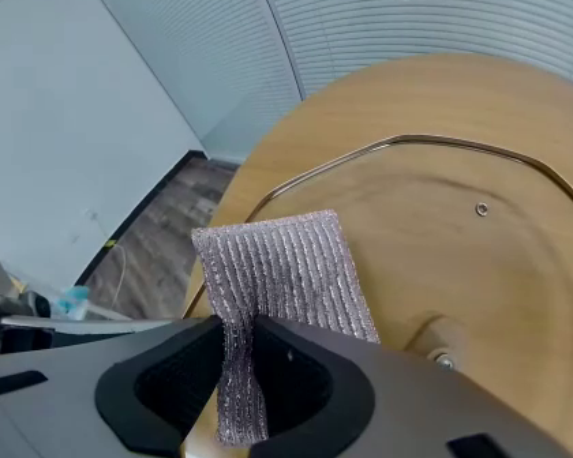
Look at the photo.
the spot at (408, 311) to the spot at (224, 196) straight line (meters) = 0.23
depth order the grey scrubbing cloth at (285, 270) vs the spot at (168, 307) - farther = spot at (168, 307)
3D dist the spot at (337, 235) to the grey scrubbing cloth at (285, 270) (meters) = 0.04
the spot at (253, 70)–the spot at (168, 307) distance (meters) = 1.32
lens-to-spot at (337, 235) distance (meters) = 0.14
